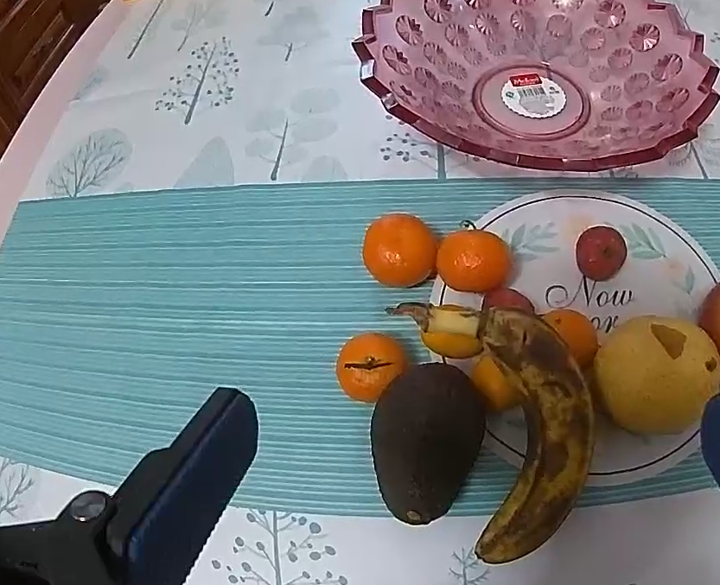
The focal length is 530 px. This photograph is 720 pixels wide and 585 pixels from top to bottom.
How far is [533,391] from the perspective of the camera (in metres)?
0.248

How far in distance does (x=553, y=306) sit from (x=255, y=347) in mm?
191

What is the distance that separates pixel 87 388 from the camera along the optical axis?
34.1 cm

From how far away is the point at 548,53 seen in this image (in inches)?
16.62

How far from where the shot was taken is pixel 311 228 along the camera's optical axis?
373mm

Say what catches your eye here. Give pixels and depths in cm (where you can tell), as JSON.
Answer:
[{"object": "avocado", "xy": [427, 441], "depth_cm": 24.4}, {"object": "pink bowl", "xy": [538, 155]}]

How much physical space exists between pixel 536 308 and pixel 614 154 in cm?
10.8

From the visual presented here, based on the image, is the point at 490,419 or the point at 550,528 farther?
the point at 490,419

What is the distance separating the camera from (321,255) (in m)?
0.361

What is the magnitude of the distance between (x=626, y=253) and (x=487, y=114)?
0.548 feet

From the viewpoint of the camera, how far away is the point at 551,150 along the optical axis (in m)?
0.362

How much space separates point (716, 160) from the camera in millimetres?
350

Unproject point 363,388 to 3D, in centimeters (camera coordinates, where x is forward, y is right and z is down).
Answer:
(28.6, 0.1, 5.2)

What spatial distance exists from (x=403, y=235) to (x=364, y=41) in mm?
156

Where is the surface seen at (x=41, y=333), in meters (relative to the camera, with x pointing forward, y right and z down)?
(0.368, -0.256, 0.038)

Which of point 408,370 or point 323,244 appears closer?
point 408,370

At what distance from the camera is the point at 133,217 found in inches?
15.97

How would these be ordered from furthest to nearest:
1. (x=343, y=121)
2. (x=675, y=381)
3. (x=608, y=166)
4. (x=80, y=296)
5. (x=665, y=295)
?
(x=343, y=121)
(x=80, y=296)
(x=665, y=295)
(x=608, y=166)
(x=675, y=381)
